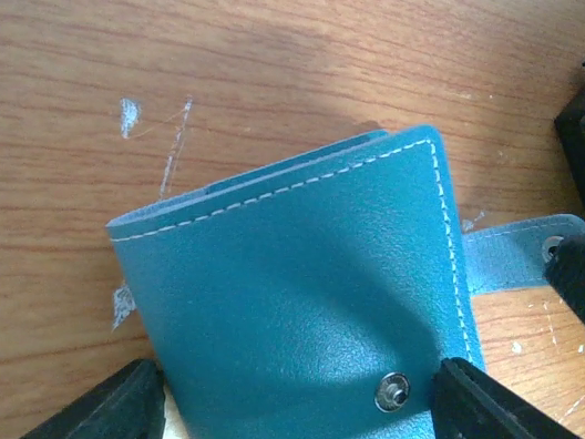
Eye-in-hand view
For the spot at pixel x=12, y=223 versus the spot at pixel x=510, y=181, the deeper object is the spot at pixel x=510, y=181.
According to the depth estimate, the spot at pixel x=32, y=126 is 8.4 cm from the camera.
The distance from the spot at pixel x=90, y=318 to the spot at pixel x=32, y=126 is 4.0 cm.
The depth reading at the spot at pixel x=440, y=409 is 9.3 cm.
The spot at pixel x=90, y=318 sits 9.0 cm from the camera.
